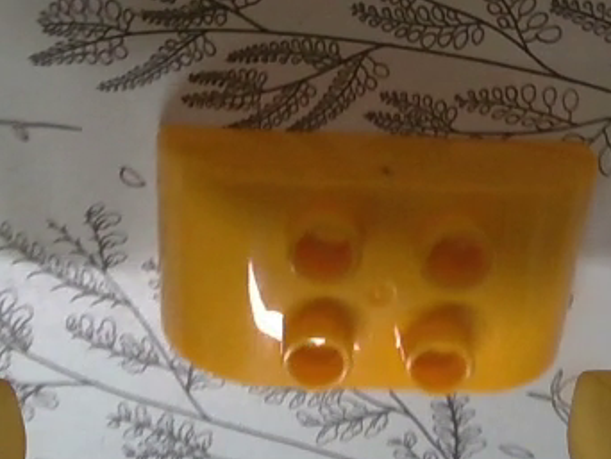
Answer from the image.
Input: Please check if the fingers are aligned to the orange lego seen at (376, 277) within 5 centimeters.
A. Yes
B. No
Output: A. Yes
